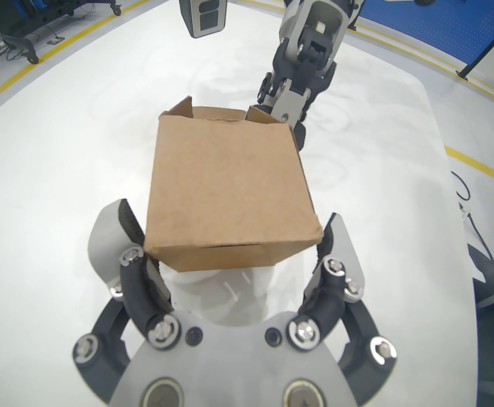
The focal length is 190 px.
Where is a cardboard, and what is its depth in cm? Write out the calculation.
Position in the image: (230, 201)
Edges: (151, 180), (310, 198)
Size in the image = √((310 - 151)² + (198 - 180)²) = 160 px
Actual size ≈ 8.1 cm
Depth = focal length · actual size / size in the image = 190 · 8.1 / 160 = 9.6 cm
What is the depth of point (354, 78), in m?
0.32
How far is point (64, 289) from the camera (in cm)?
12.7
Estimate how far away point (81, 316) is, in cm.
12.1
